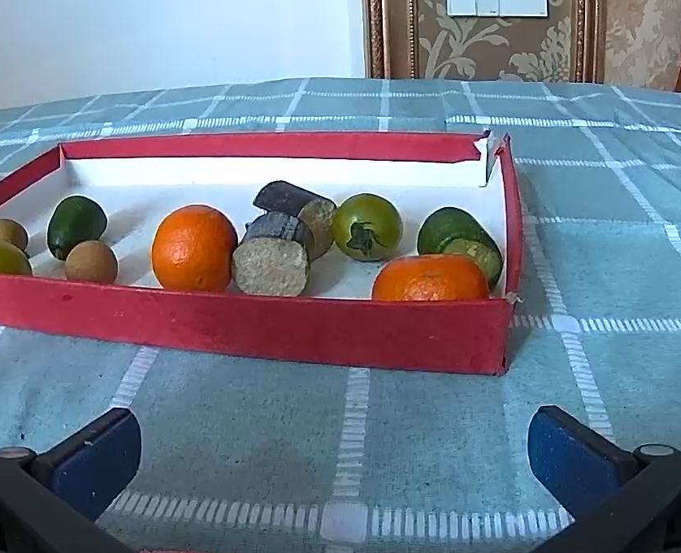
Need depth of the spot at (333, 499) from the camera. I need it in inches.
Approximately 7.1 inches.
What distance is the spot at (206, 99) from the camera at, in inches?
Approximately 25.0 inches.
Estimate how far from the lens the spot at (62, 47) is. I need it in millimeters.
Approximately 852 millimeters.
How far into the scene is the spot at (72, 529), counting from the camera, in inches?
Approximately 2.6 inches.
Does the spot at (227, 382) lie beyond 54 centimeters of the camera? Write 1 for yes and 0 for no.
0
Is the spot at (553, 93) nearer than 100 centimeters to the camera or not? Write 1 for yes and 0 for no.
1
